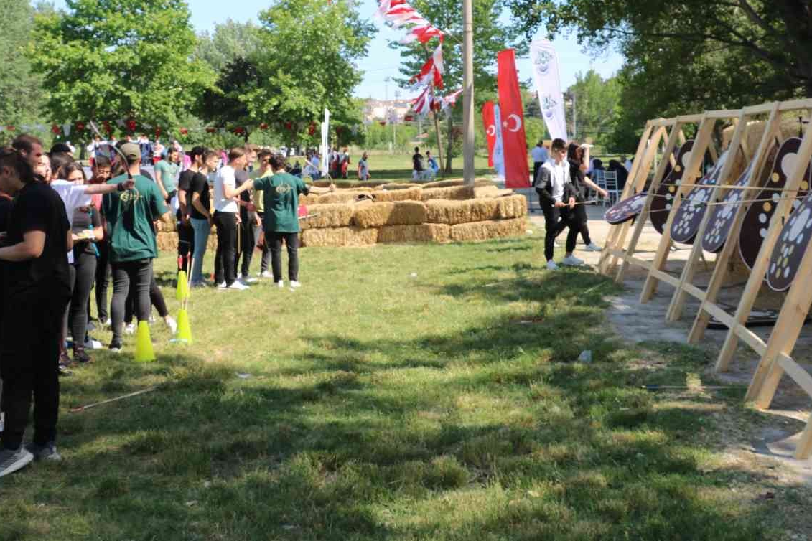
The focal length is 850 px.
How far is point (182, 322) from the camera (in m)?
7.961
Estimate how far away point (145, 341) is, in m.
7.309
